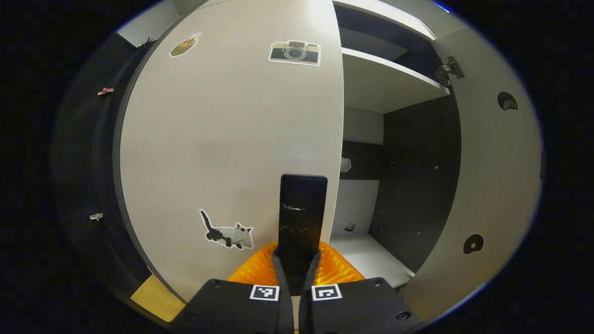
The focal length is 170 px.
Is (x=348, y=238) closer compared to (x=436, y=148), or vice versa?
(x=436, y=148)

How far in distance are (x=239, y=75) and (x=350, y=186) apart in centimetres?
45.1

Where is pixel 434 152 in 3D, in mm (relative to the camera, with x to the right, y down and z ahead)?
(285, -34, 253)

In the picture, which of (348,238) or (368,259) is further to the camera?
(348,238)

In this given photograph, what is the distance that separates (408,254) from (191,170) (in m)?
0.464

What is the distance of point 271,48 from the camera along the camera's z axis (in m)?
0.123

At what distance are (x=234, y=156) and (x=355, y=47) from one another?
0.449m

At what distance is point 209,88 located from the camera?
0.395 ft

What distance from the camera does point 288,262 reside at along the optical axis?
102mm

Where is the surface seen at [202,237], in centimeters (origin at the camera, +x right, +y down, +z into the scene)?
(-9.5, 8.2, 13.4)

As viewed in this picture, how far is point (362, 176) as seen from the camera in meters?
0.480

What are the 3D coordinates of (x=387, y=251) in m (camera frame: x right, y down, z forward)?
(0.263, 0.277, 0.366)

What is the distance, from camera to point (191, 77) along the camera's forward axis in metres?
0.116

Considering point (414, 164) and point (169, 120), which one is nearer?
point (169, 120)

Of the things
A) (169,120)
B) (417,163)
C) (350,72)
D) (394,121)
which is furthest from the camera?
(394,121)

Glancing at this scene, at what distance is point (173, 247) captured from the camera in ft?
0.428

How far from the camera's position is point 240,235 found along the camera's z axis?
0.452 feet

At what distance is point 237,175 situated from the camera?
132 millimetres

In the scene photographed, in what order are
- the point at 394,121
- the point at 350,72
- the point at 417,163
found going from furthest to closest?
the point at 394,121 > the point at 417,163 > the point at 350,72

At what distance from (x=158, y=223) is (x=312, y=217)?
17.0cm

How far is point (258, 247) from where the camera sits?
0.141m

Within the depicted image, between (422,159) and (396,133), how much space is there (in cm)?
13.0

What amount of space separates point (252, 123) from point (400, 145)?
0.400 meters
